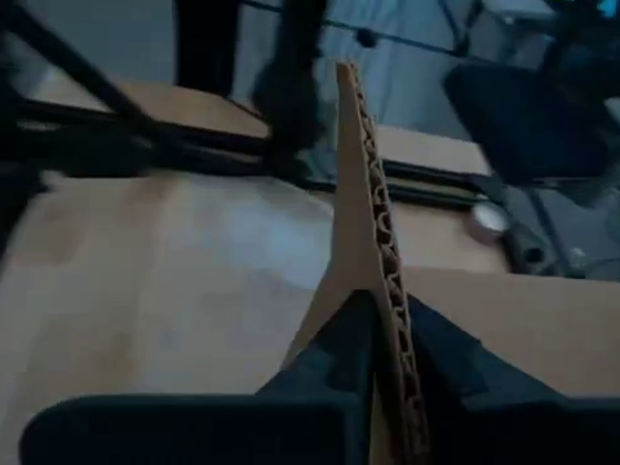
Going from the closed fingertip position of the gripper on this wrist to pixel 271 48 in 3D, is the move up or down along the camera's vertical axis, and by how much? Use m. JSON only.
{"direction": "up", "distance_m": 0.234}

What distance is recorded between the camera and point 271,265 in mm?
552

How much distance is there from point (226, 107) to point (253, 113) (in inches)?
1.75

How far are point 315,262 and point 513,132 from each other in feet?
2.743

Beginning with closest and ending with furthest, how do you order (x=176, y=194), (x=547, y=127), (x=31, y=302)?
(x=31, y=302)
(x=176, y=194)
(x=547, y=127)

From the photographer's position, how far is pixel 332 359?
2.60 inches

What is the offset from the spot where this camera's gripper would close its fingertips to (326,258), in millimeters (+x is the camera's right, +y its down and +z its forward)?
(5, 17, 469)

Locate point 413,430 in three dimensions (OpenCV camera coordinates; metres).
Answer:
(0.019, 0.035, 0.073)

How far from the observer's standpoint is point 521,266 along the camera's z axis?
620 millimetres

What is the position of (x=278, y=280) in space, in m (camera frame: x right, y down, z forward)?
(-0.039, 0.062, 0.540)

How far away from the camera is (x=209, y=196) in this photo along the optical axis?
597 millimetres

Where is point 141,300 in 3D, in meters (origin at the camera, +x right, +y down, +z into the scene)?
(-0.190, 0.077, 0.486)

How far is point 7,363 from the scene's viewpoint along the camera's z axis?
1.379 ft

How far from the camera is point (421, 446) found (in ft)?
0.230

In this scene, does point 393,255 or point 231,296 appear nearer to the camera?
point 393,255

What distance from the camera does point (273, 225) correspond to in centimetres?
59.1

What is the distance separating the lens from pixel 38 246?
0.498 meters

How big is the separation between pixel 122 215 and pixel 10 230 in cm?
28.9

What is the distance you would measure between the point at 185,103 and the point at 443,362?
686 mm

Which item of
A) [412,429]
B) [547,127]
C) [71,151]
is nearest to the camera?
[412,429]

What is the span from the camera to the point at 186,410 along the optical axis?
0.111 ft

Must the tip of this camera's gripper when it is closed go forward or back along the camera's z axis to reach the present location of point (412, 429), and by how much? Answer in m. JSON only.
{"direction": "back", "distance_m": 0.035}

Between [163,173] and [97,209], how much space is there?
0.330 feet

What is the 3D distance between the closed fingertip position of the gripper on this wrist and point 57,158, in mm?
208

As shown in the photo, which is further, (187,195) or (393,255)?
(187,195)

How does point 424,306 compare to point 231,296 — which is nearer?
point 424,306

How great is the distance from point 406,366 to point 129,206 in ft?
1.793
